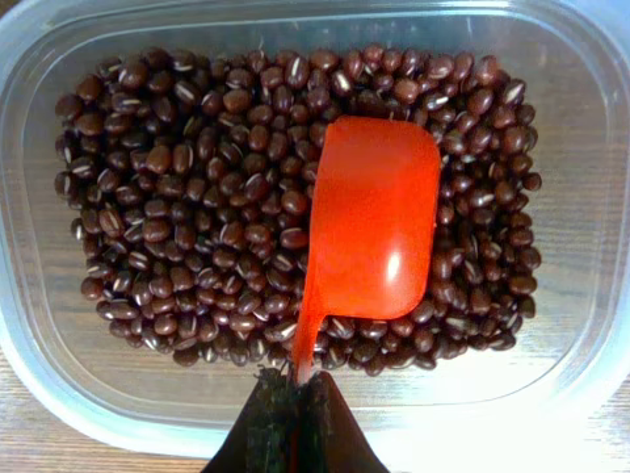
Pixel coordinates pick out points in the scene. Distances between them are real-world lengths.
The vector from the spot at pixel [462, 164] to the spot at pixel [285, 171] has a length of 2.0 inches.
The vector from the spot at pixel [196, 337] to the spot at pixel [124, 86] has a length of 2.9 inches.
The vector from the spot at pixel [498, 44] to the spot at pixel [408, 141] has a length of 3.0 inches.
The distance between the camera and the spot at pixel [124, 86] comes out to 4.3 inches.
